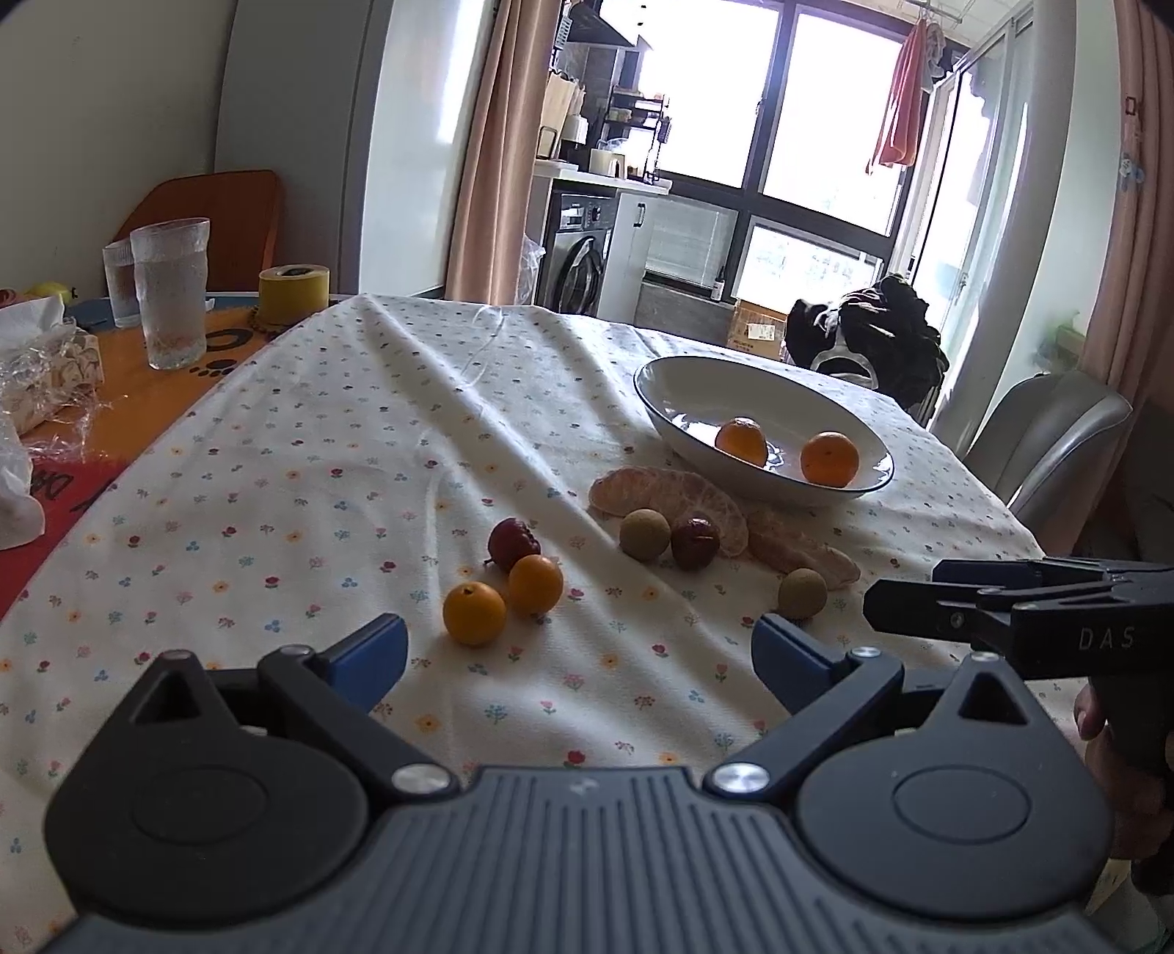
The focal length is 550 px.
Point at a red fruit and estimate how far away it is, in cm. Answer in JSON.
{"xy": [511, 541], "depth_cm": 24.6}
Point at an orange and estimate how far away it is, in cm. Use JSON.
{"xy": [829, 459], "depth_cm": 35.5}
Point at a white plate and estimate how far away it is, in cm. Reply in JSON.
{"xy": [690, 395], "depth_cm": 44.2}
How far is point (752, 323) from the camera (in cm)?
245.6
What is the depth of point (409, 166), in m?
0.95
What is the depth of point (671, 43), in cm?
221.1
